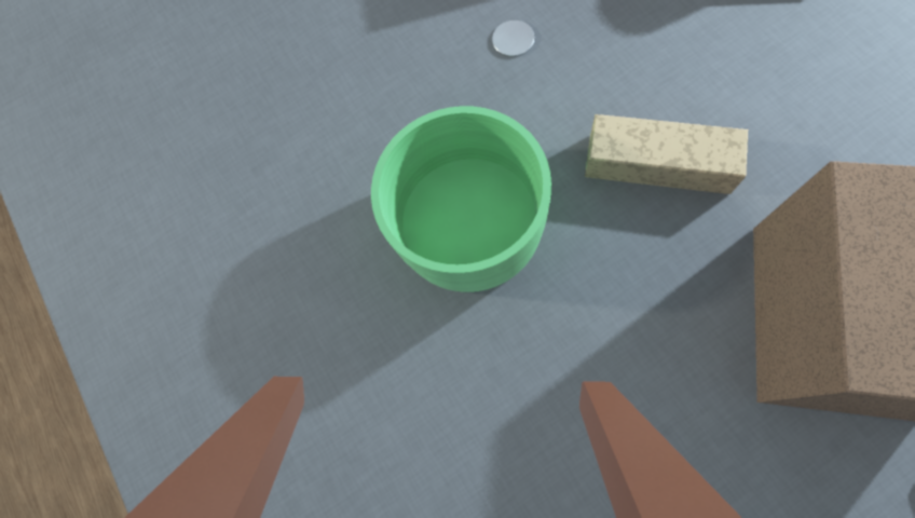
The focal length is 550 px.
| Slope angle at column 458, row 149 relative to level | 86° |
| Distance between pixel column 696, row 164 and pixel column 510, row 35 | 13.4 cm |
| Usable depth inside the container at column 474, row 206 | 4.4 cm |
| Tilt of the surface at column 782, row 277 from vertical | 0° |
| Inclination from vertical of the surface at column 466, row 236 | 90° |
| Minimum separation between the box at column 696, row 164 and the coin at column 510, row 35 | 6.5 cm |
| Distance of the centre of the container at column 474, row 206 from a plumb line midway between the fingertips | 9.9 cm |
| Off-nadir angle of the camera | 18° |
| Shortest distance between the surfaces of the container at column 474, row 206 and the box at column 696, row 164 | 2.6 cm |
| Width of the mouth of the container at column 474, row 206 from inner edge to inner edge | 7.6 cm |
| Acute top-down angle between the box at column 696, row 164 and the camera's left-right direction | 11° |
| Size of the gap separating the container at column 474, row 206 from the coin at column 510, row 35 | 6.5 cm |
